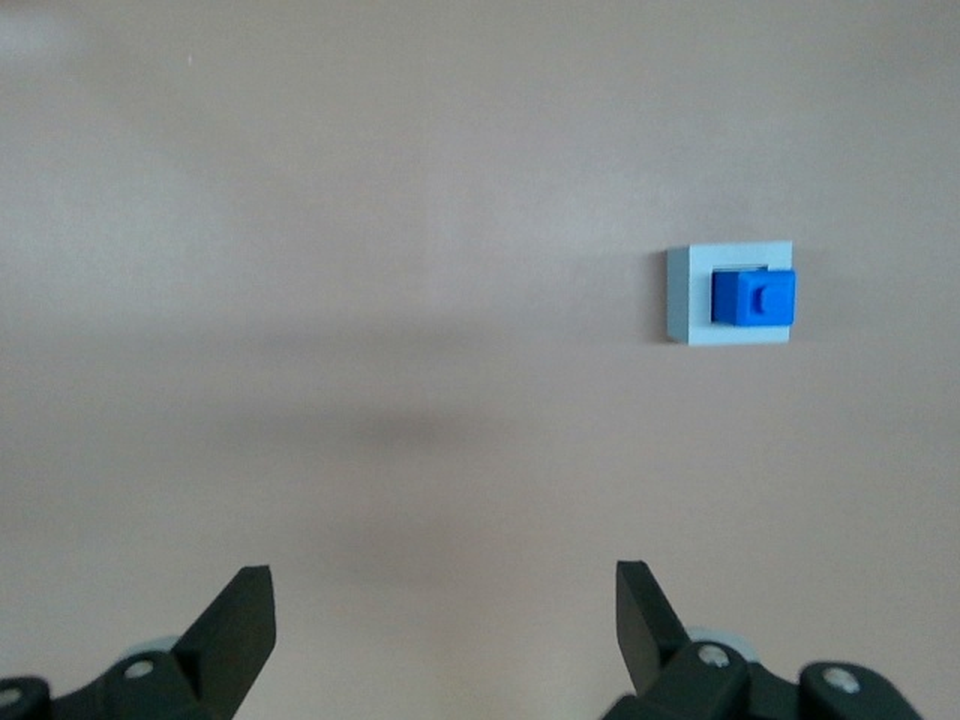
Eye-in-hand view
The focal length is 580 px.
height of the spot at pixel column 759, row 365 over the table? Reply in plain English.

Its height is 0.000 m.

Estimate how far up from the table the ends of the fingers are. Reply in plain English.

The drop is 0.471 m.

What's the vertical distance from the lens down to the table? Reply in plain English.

The camera is at 0.617 m.

